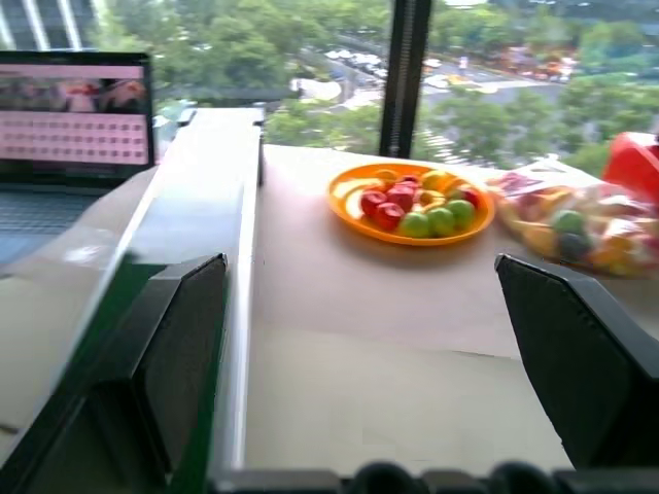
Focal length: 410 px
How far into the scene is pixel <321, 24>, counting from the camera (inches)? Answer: 42.9 inches
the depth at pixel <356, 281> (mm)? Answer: 378 millimeters
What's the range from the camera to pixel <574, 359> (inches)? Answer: 2.9 inches
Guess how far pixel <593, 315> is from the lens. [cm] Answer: 7.0 centimeters
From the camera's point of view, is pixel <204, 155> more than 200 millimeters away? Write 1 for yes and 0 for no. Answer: 1
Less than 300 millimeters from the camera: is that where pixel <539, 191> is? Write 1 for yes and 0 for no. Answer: 0
